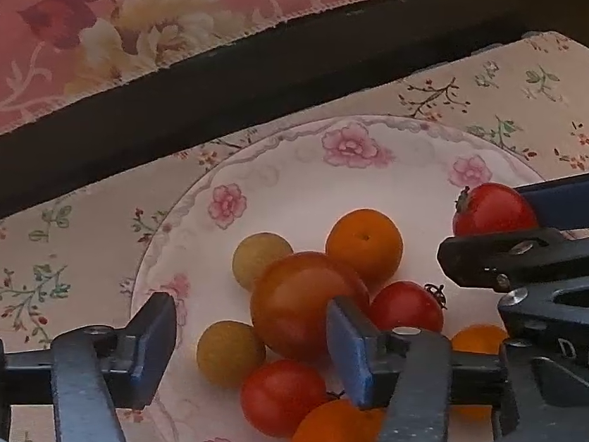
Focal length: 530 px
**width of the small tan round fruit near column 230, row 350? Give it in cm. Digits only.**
2.5

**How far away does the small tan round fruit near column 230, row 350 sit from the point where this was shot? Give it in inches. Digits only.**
7.2

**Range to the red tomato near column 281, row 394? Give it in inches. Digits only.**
6.5

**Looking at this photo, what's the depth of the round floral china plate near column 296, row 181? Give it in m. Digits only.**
0.250

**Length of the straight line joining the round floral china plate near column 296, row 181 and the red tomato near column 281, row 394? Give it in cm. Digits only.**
11.1

